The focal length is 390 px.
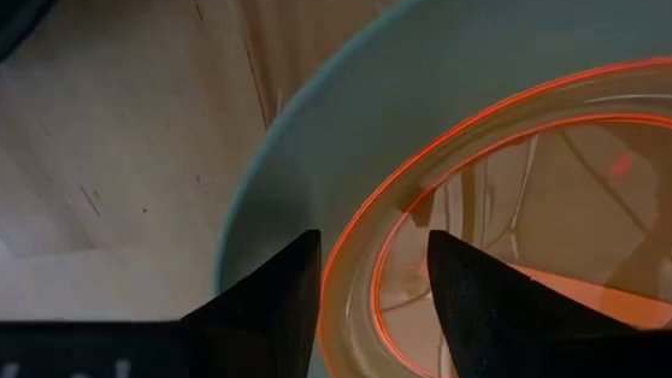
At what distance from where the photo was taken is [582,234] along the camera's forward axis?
0.421 ft

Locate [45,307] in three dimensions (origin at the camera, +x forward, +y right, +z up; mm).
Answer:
(144, -106, -43)

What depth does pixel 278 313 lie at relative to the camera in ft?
0.207

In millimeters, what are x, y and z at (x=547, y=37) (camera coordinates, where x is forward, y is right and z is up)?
(96, 54, 38)

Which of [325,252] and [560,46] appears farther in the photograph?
[325,252]

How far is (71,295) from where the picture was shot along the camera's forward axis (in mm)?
141

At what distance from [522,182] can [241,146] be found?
85 millimetres

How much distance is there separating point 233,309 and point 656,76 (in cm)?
12.1

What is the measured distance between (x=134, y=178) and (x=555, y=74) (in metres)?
0.123

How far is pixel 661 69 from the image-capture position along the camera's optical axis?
0.100 meters

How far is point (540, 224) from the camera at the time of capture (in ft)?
0.415

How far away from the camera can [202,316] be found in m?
0.062

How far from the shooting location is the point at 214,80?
10.2 centimetres

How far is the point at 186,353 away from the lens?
1.37 inches

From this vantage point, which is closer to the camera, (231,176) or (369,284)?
(231,176)

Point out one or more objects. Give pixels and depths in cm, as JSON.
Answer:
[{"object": "pale green plate", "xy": [319, 120], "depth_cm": 10.8}]

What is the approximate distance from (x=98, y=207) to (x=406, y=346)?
12.2cm

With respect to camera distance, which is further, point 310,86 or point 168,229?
point 168,229
